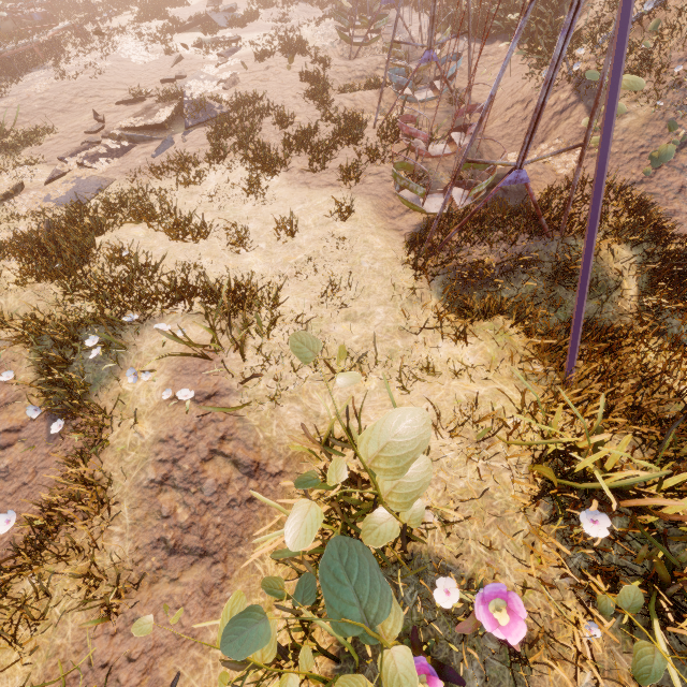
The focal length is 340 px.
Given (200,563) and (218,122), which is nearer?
(200,563)

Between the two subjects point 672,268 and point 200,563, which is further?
point 672,268

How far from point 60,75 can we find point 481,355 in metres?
20.5

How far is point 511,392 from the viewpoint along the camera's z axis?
5074 mm

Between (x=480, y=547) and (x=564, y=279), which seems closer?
(x=480, y=547)

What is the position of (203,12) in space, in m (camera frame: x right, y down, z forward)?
(-7.47, -17.65, 18.31)

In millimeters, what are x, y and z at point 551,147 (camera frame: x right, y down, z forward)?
(6113, -5766, 10109)

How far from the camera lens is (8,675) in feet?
12.4

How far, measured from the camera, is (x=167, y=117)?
1165 centimetres

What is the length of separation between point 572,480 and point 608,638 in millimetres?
1527

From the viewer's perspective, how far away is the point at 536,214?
7.45 m

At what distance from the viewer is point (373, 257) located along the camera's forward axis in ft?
24.7

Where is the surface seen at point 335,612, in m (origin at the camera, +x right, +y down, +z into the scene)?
(-0.05, 1.54, 1.96)

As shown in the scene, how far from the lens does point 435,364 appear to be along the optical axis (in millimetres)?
5828

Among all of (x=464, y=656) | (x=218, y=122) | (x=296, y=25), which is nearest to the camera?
(x=464, y=656)

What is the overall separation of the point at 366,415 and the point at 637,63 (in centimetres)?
1304

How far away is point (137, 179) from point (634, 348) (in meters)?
12.8

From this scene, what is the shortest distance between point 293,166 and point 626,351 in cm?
882

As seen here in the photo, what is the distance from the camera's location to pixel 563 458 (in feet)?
13.8

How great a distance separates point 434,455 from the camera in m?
4.25

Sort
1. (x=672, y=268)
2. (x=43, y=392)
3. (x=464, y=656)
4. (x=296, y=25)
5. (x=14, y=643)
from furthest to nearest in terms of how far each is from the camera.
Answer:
(x=296, y=25) > (x=672, y=268) > (x=43, y=392) > (x=14, y=643) > (x=464, y=656)

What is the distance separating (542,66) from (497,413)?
13.0 meters

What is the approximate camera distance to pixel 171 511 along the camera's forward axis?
4672 mm
